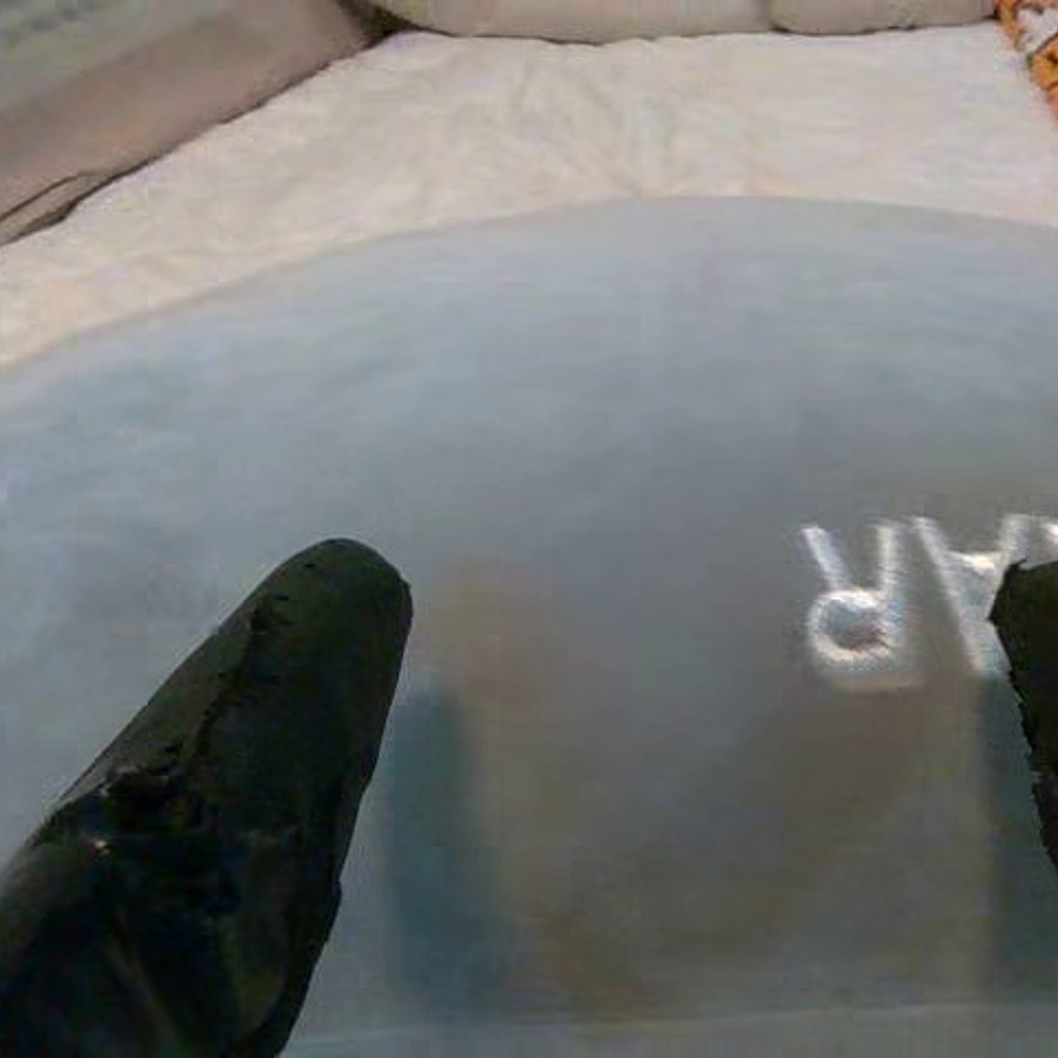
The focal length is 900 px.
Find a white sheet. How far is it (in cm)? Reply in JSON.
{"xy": [428, 131], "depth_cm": 76.8}
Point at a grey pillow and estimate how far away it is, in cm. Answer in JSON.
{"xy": [673, 450], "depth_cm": 13.7}
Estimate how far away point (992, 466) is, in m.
0.13
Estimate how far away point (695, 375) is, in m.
0.15
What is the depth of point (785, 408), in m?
0.14
